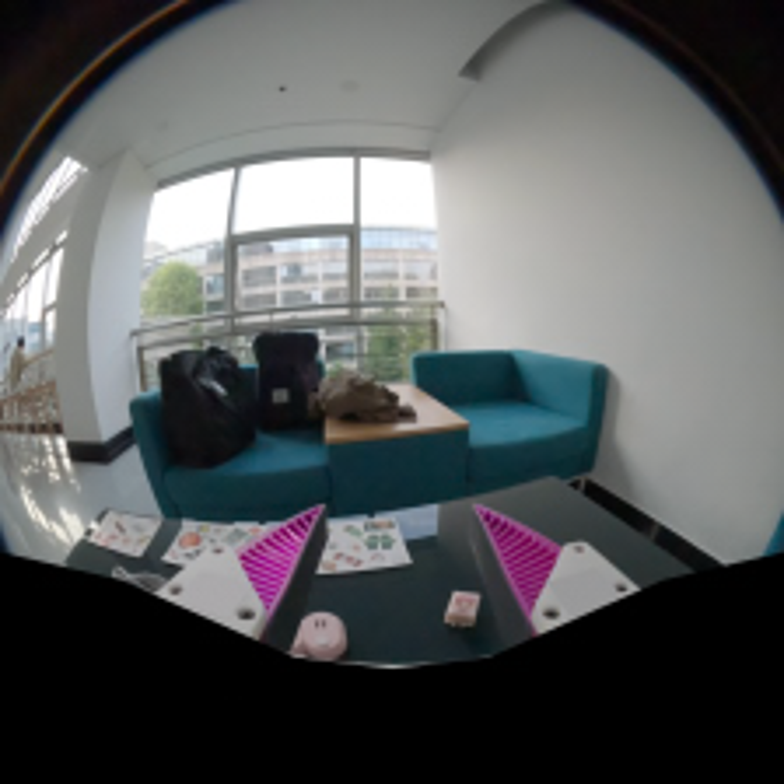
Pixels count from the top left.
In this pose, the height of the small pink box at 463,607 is 3cm.
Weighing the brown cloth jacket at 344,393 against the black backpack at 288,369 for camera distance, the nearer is the brown cloth jacket.
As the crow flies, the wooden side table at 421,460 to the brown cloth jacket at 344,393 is 33cm.
